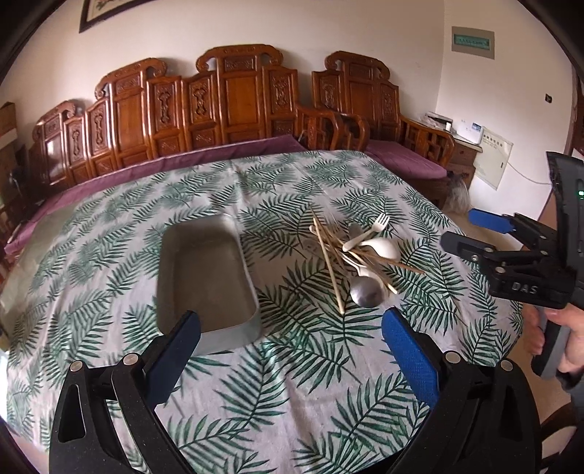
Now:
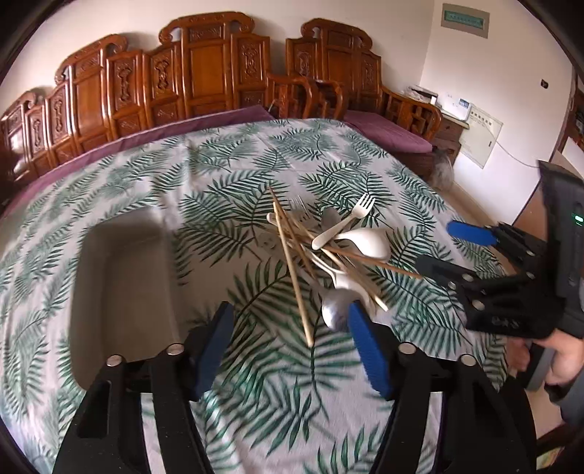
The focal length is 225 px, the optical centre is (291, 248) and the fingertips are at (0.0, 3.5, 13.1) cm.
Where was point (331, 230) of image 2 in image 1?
[356, 239]
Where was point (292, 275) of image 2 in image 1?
[329, 268]
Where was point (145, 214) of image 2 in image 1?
[218, 220]
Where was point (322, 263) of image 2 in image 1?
[350, 260]
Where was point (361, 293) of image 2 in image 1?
[378, 280]
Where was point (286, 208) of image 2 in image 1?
[323, 223]
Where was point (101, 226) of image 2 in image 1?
[179, 227]
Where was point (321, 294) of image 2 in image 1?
[349, 281]
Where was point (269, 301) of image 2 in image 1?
[313, 284]
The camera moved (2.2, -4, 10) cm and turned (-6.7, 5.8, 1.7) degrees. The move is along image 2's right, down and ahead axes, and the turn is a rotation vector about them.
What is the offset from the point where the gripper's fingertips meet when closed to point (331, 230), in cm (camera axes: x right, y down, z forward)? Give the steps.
Match in image 1: (356, 239)
Lens distortion: small
With the camera's turn undone = (356, 239) rotated by (6.7, -5.8, -1.7) degrees = (332, 211)
Shift in y = 211 - 230 = -19 px
Pixels from centre = 211 - 248 = -37 px
Depth = (focal length × move down - pixels from centre × move ahead) / shift = (225 × (-4) - (-37) × 10) / (-19) = (-900 - (-370)) / (-19) = -530 / (-19) = 27.9 cm
Right of the camera = (x - centre x) × depth / focal length = (331 - 291) × 27.9 / 225 = 5.0 cm
Down from the camera = (y - centre y) × depth / focal length = (230 - 248) × 27.9 / 225 = -2.2 cm
From the fingertips = (right, down, depth) - fingertips = (5.0, -2.2, 27.9) - (0.0, 3.5, 13.1) = (5.0, -5.7, 14.8) cm
Is that point where the fingertips would close? no
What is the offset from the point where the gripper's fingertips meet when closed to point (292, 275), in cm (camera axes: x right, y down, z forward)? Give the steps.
Match in image 1: (329, 268)
Lens distortion: small
With the camera's turn undone = (329, 268) rotated by (6.7, -5.8, -1.7) degrees = (306, 241)
Shift in y = 241 - 275 = -34 px
Pixels from centre = 241 - 248 = -7 px
Depth = (focal length × move down - pixels from centre × move ahead) / shift = (225 × (-4) - (-7) × 10) / (-34) = (-900 - (-70)) / (-34) = -830 / (-34) = 24.4 cm
Right of the camera = (x - centre x) × depth / focal length = (292 - 291) × 24.4 / 225 = 0.1 cm
Down from the camera = (y - centre y) × depth / focal length = (275 - 248) × 24.4 / 225 = 2.9 cm
From the fingertips = (right, down, depth) - fingertips = (0.1, 2.9, 24.4) - (0.0, 3.5, 13.1) = (0.1, -0.6, 11.3) cm
Is that point where the fingertips would close? no
